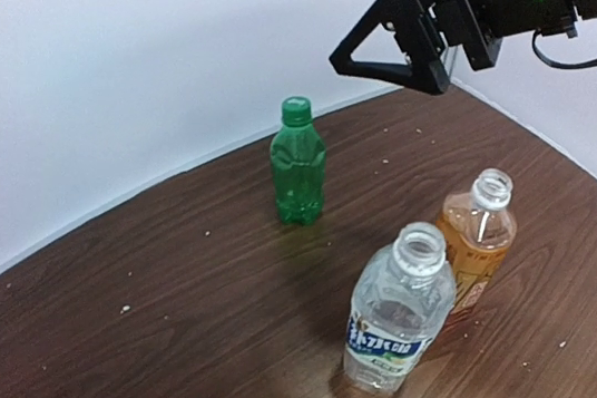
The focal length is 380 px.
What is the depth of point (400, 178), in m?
0.539
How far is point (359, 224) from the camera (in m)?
0.476
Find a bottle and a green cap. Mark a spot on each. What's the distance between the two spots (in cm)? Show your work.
Bottle: pixel (404, 291), depth: about 22.3 cm
Green cap: pixel (295, 107), depth: about 35.2 cm
Gap across the image: about 18.5 cm
Depth gap = 35.2 - 22.3 = 12.9 cm
Distance = sqrt(gap across the image^2 + depth gap^2) = sqrt(18.5^2 + 12.9^2) = 22.6 cm
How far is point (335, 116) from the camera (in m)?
0.631
